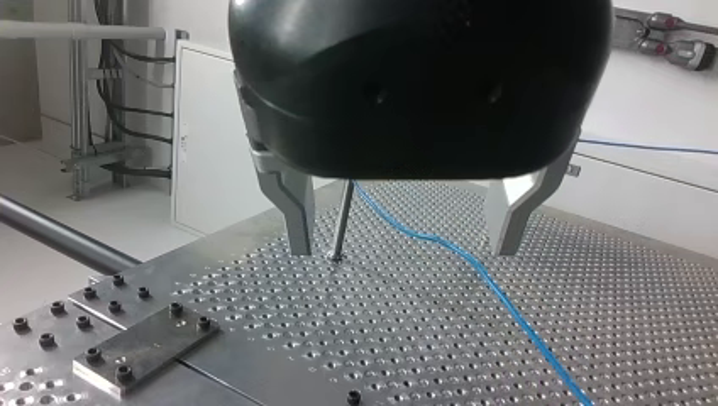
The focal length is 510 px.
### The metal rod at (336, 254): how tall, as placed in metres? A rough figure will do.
It's 0.09 metres tall.

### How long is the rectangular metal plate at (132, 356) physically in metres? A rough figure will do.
Best guess, 0.10 metres.

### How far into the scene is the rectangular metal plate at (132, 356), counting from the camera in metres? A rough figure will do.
0.38 metres, roughly.

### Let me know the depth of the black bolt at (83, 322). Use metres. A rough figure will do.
0.40 metres or so.

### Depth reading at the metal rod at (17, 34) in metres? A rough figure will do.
The depth is 1.56 metres.

